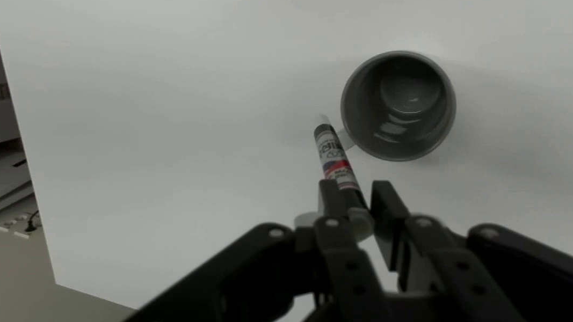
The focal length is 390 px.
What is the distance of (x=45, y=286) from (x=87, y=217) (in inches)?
21.47

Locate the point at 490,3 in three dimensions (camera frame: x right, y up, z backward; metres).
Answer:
(0.187, 0.145, -0.363)

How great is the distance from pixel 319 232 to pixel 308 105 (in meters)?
0.35

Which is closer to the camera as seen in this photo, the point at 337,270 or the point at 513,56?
the point at 337,270

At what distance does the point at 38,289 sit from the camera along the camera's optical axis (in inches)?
40.77

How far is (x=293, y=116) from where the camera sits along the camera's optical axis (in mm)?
468

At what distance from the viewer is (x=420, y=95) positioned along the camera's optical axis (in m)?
0.40

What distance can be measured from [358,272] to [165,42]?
1.546ft

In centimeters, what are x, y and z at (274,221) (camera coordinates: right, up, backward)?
(-1.6, -8.1, -52.9)

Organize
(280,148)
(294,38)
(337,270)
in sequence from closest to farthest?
1. (337,270)
2. (294,38)
3. (280,148)

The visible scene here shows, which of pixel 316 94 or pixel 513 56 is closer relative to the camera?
pixel 513 56

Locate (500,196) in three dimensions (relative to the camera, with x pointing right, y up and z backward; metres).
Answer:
(0.226, -0.038, -0.416)

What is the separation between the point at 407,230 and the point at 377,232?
34mm

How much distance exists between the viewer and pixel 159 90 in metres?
0.52

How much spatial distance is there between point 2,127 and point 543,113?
1737 mm

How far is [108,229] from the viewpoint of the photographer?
0.65 metres

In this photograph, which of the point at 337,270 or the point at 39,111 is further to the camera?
the point at 39,111

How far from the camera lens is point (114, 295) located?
708 mm

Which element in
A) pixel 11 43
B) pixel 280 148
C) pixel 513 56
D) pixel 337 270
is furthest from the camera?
pixel 11 43

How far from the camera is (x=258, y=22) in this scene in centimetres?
44.7

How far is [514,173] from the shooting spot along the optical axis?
0.40 meters

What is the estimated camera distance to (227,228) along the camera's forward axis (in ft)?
1.84

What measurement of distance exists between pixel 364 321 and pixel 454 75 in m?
0.37
